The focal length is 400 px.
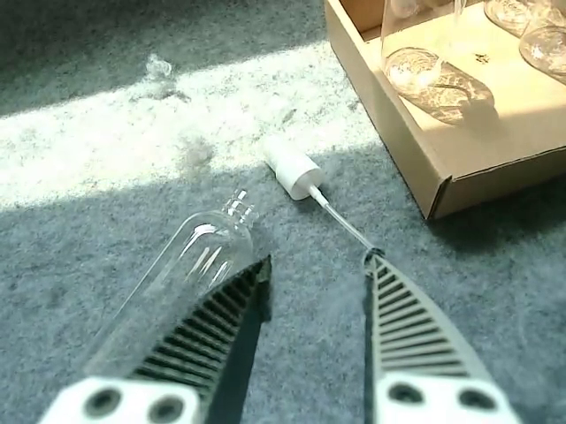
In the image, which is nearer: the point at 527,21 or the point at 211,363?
the point at 211,363

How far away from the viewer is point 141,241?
23.6cm

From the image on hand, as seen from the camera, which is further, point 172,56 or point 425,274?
point 172,56

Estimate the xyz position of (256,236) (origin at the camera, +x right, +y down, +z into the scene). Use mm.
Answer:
(-14, 14, 226)

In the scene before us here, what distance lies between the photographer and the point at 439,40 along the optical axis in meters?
0.264

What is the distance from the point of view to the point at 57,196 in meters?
0.260

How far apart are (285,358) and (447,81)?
0.191 meters

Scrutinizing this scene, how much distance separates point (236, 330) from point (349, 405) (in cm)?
10.8

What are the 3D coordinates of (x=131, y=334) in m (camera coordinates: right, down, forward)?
(-0.080, 0.065, 0.212)

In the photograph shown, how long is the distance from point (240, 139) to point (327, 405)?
16.2 centimetres

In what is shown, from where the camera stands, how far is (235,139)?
258mm

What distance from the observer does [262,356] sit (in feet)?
0.646

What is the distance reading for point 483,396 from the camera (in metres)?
0.074

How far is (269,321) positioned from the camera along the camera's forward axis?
0.204m

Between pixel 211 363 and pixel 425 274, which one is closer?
pixel 211 363

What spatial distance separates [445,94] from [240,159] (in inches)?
5.19

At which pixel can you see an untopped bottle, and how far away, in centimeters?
(190, 260), 22.6 centimeters

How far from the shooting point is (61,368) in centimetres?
21.0
